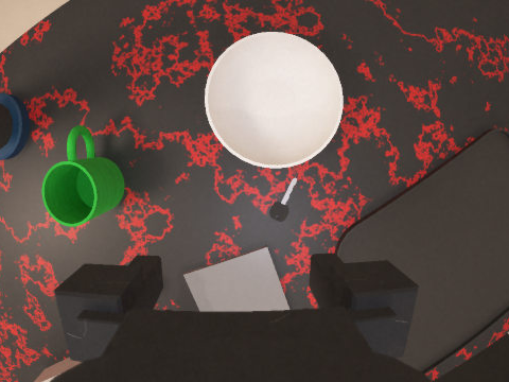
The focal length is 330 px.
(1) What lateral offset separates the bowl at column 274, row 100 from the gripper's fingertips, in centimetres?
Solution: right 4.3 cm
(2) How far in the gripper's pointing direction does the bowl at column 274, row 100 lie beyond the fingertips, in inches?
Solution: about 9.2 in
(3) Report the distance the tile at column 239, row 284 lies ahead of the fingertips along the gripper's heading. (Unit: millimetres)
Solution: about 231 mm
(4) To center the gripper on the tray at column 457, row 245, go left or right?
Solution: right
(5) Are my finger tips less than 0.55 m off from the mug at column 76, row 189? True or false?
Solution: true
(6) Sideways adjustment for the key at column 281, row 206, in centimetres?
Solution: right 5.3 cm
